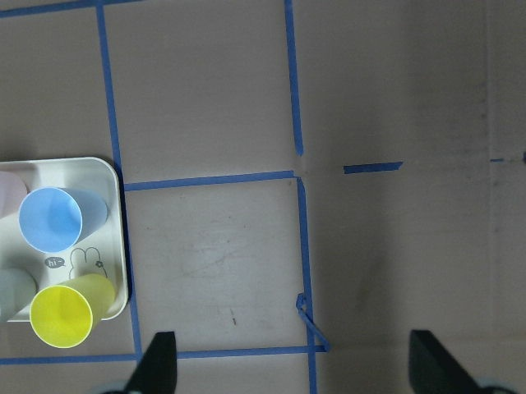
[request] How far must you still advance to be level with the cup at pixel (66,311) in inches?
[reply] The cup at pixel (66,311) is 12.4 in ahead.
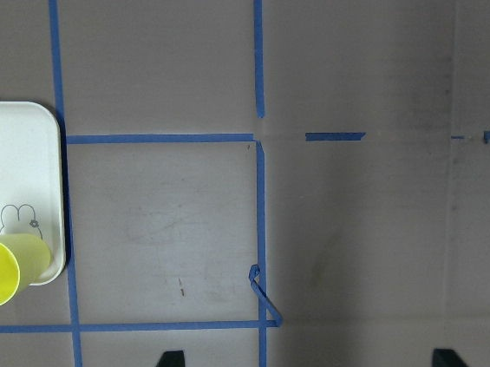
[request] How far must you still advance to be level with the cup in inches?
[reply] The cup is 10.9 in ahead.
